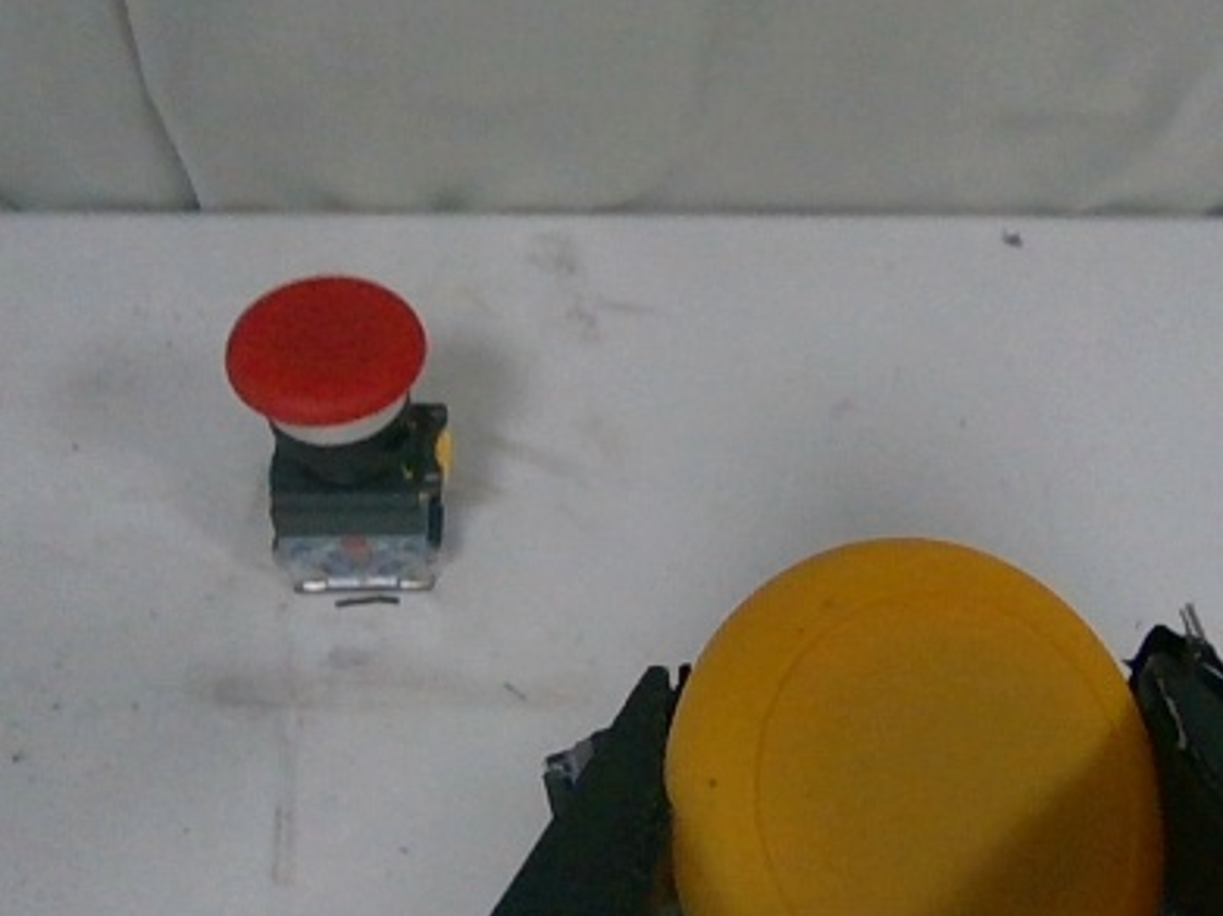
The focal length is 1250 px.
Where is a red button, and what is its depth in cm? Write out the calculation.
Pixel: (326, 351)
Endpoints: (226, 351), (423, 351)
Span in pixels = 423 - 226 = 197 px
Physical span: about 3.8 cm
Depth = focal length * physical span / span in pixels = 1250 * 3.8 / 197 = 24.1 cm
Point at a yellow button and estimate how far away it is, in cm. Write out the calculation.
Pixel: (918, 836)
Endpoints: (675, 846), (1154, 793)
Span in pixels = sqrt((1154 - 675)^2 + (846 - 793)^2) = 482 px
Physical span: about 3.3 cm
Depth = focal length * physical span / span in pixels = 1250 * 3.3 / 482 = 8.6 cm
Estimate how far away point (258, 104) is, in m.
0.32
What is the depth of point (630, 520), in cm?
31.5
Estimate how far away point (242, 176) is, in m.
0.34
